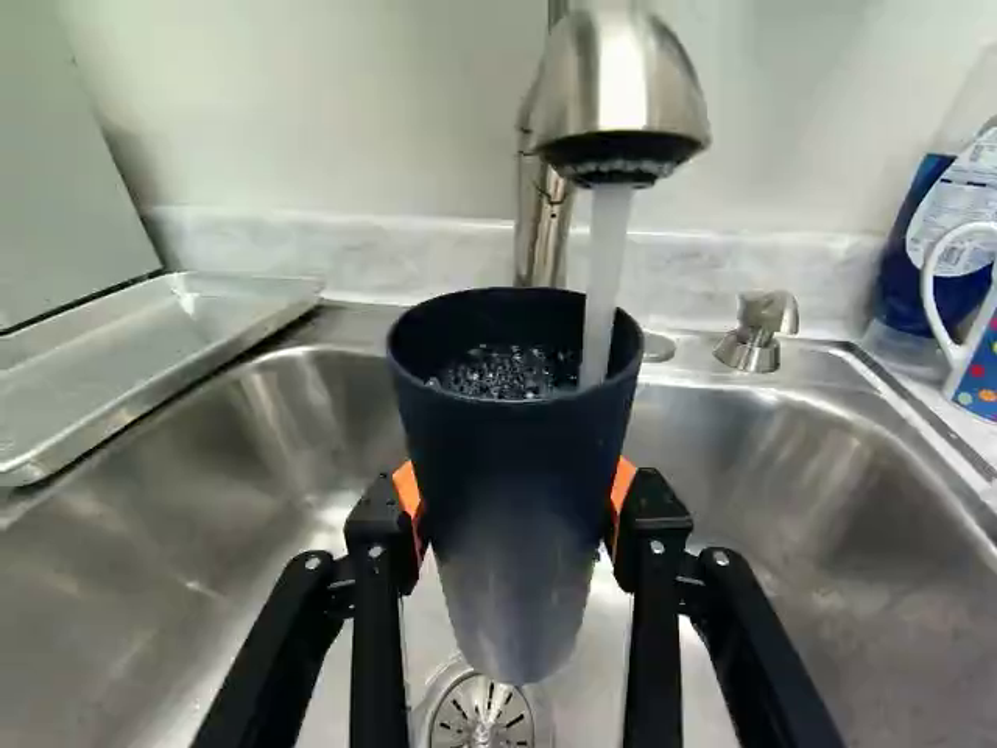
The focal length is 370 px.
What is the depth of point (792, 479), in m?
0.31
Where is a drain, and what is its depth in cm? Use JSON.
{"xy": [483, 711], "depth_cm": 30.3}
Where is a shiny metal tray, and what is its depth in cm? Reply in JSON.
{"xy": [156, 390], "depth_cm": 26.5}
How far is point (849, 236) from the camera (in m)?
0.36
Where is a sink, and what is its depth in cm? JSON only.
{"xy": [809, 452], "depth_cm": 30.0}
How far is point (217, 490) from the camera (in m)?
0.33
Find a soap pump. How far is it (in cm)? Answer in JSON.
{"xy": [759, 329], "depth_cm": 31.1}
